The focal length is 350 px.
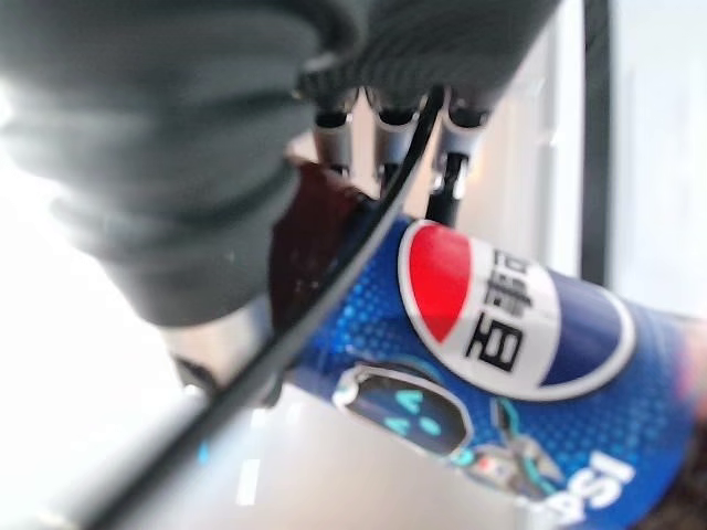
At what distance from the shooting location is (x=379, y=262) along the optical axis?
91 mm

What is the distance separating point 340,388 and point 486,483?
44mm

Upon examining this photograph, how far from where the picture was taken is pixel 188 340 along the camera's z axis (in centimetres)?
7.2

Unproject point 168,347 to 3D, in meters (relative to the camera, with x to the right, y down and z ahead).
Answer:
(-0.035, 0.014, 0.074)

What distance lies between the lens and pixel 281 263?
94 millimetres

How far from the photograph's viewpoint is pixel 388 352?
8.6 centimetres

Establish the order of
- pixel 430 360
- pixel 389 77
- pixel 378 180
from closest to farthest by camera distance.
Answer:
pixel 389 77
pixel 430 360
pixel 378 180

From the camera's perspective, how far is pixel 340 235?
0.093 metres

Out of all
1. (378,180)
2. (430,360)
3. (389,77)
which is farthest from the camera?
(378,180)

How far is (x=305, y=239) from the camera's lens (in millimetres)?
94

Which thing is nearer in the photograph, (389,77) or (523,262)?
(389,77)

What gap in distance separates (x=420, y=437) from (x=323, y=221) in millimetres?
62

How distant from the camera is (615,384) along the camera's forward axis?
0.254 feet

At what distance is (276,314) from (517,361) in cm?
6.0

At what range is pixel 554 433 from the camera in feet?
0.258

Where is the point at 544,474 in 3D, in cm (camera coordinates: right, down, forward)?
(4.8, 4.4, 8.0)

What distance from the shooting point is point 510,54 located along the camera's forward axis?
6.4cm

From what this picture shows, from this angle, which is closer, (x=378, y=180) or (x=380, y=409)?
(x=380, y=409)

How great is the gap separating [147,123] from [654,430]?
10.8 centimetres

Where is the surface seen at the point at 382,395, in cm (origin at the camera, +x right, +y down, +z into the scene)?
(1.2, 2.9, 8.9)

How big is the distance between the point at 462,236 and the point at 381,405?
0.165 ft

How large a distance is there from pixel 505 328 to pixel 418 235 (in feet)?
0.103

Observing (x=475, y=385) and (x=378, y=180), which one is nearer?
(x=475, y=385)
